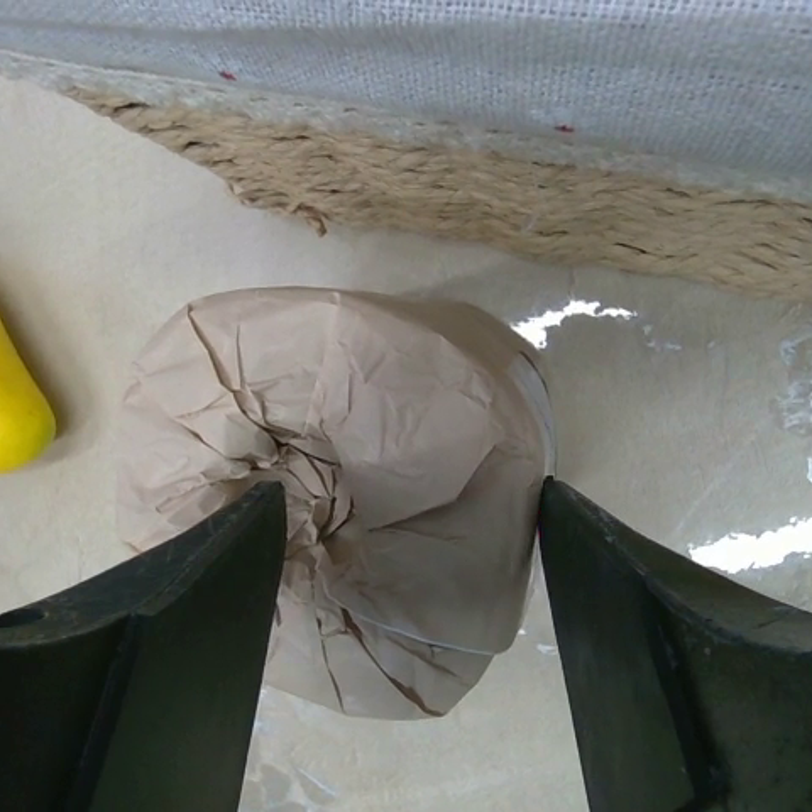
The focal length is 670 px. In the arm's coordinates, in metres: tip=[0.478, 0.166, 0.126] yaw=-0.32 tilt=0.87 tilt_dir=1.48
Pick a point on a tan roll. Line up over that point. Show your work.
Tan roll: at (369, 457)
Where the gripper would land: (409, 496)
Error right in the image ≈ -0.004 m
Error up in the image ≈ 0.010 m
Image right, in the arm's axes = (cos(yaw), sin(yaw)) = (cos(-0.32), sin(-0.32)) = (0.949, -0.315)
Image up, in the arm's axes = (-sin(yaw), cos(yaw)) = (0.315, 0.949)
Move = error right × image right + error up × image up = -0.004 × (0.949, -0.315) + 0.010 × (0.315, 0.949) = (-0.001, 0.011) m
Goal = tip + move = (0.478, 0.166) + (-0.001, 0.011) = (0.477, 0.177) m
Distance to move = √((-0.001)² + 0.011²) = 0.011 m
Lined up already (within 0.02 m)? 0.011 < 0.02, so yes
